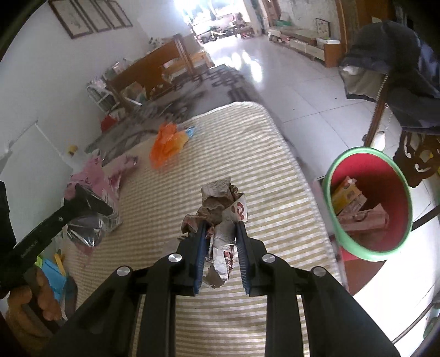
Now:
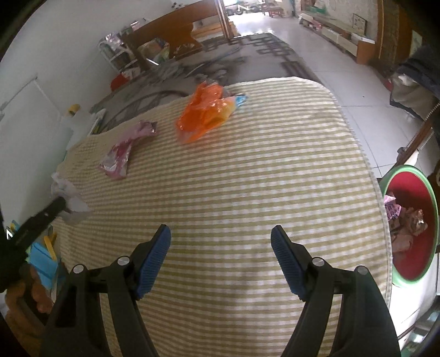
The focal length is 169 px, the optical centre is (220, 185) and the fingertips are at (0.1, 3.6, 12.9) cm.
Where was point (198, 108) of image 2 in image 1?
[160, 143]
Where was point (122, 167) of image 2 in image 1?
[115, 192]
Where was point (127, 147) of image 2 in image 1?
[118, 177]
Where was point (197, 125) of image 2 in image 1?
[160, 156]
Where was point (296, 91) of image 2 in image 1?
[234, 113]
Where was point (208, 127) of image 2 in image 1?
[168, 155]
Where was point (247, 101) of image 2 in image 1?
[198, 130]
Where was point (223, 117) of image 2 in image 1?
[178, 146]
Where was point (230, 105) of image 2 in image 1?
[183, 137]
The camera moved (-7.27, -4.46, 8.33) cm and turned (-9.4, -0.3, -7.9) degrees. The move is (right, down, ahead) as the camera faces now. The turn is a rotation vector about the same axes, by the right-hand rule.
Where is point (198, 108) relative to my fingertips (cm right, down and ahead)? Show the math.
Match in image 1: (160, 143)
Lens distortion: too large to triangulate
Estimated depth ≈ 22.2 cm
Right of the camera ≈ -3.1 cm
Down from the camera ≈ -10.9 cm
Offset = (right, down, depth) - fingertips = (-3.1, -10.9, 22.2) - (0.1, 3.6, 12.9) = (-3.2, -14.5, 9.3) cm
Between the fingers? no
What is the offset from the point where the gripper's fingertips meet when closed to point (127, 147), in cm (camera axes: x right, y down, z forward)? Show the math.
Match in image 1: (118, 177)
Lens distortion: too large to triangulate
Estimated depth ≈ 28.5 cm
Right of the camera ≈ -17.8 cm
Down from the camera ≈ -7.2 cm
Offset = (right, down, depth) - fingertips = (-17.8, -7.2, 28.5) - (0.1, 3.6, 12.9) = (-17.9, -10.8, 15.6) cm
Between the fingers? no
